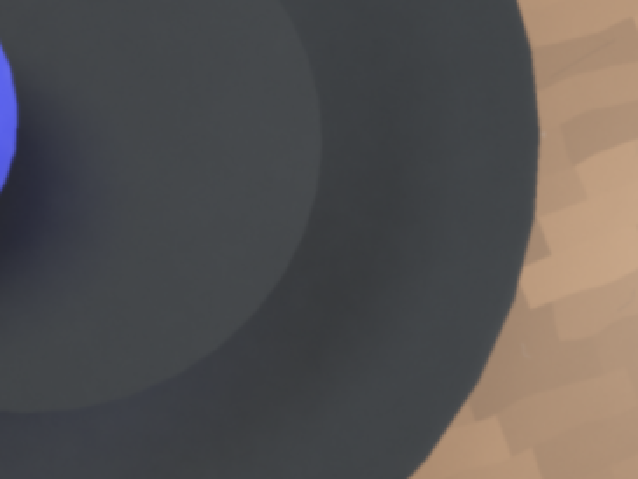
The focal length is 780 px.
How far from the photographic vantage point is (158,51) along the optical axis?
0.191m

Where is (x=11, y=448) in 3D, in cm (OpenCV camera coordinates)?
(-6.6, 4.5, 17.0)

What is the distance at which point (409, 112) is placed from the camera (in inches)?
7.37

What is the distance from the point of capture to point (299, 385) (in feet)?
0.575

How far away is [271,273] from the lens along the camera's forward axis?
0.185 m

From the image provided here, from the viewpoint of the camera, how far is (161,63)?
0.624 ft

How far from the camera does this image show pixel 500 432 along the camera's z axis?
19.0cm

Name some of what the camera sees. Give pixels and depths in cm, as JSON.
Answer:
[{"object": "plate", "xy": [212, 250], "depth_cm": 18.5}]

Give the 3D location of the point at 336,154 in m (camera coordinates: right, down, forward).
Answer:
(0.004, -0.021, 0.190)

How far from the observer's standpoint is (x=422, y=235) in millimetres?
180

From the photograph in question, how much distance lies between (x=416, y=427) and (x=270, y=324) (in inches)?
1.63

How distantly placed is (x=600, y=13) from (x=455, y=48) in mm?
53

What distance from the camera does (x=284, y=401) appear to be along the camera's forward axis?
0.174 meters

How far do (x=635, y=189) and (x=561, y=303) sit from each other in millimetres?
37

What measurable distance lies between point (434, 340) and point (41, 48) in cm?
11.4
